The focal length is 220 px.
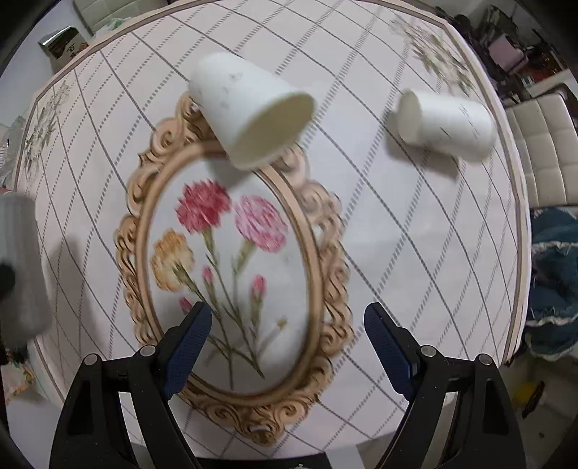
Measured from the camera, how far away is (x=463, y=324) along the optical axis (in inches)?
7.74

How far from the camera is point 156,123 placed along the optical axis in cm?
16.6

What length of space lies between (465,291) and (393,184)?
0.514ft

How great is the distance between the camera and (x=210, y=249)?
0.578ft

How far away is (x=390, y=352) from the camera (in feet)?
0.262

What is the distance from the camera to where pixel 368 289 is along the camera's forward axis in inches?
7.30

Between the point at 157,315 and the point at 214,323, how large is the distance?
58 millimetres

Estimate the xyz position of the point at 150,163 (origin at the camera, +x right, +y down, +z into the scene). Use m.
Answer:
(-0.127, -0.076, 0.169)

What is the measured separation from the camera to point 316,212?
0.179 metres

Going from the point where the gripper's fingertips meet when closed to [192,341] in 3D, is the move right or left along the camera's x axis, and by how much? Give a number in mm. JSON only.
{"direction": "left", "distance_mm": 44}

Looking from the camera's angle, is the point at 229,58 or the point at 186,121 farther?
the point at 186,121

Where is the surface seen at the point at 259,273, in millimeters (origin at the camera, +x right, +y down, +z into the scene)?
(-22, 23, 179)

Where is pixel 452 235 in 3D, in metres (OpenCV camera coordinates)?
(0.176, -0.011, 0.189)

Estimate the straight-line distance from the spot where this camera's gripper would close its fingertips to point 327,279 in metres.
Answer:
0.063

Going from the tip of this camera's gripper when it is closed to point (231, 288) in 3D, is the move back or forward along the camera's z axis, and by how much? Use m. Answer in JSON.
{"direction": "forward", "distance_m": 0.049}

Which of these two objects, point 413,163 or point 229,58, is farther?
point 413,163

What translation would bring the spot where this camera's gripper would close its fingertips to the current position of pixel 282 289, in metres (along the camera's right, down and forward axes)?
(-0.004, 0.000, 0.052)

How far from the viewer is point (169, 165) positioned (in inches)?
6.70

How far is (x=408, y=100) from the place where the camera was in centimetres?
14.2

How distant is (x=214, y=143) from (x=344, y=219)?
0.130 meters

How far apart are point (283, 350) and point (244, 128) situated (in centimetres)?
17.7

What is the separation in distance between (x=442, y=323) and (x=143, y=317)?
31.4cm

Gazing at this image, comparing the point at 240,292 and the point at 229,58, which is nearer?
the point at 229,58

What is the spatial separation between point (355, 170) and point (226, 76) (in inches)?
5.07

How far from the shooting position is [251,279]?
0.588 feet
